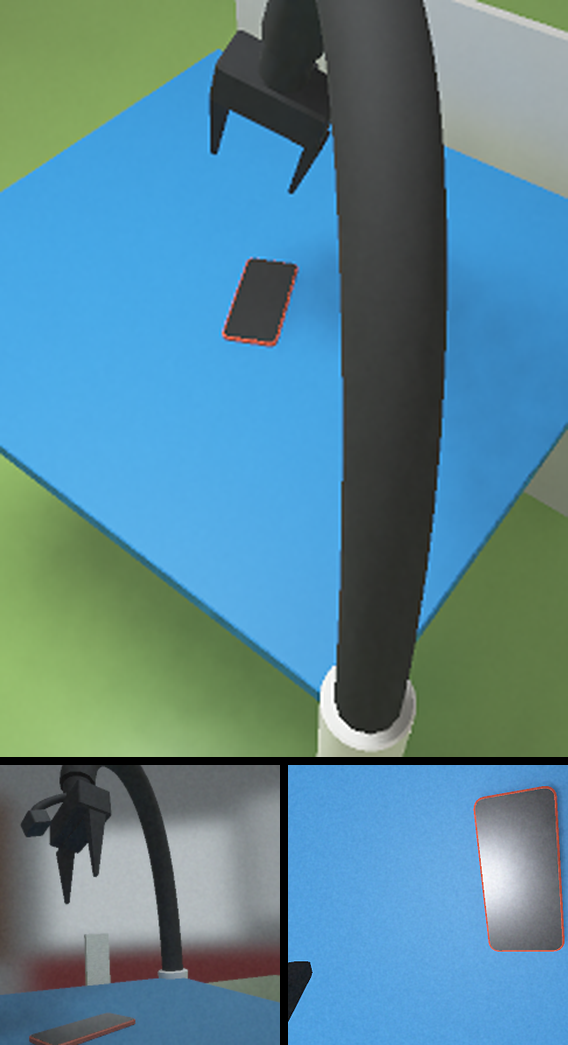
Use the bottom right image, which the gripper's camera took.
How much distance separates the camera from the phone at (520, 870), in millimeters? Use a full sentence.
Relative to the camera, the phone at (520, 870) sits at a depth of 286 millimeters.
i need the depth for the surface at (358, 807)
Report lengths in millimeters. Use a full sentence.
In camera coordinates, the surface at (358, 807) has a depth of 342 millimeters.
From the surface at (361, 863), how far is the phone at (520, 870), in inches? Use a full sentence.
The 3D distance between the surface at (361, 863) and the phone at (520, 870) comes to 6.9 inches.
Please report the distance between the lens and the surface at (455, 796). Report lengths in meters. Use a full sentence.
Along the camera's viewing axis, the surface at (455, 796) is 0.300 meters out.
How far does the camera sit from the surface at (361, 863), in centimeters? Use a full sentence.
The surface at (361, 863) has a depth from the camera of 35.8 centimeters.
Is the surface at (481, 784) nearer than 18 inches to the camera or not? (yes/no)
Yes.
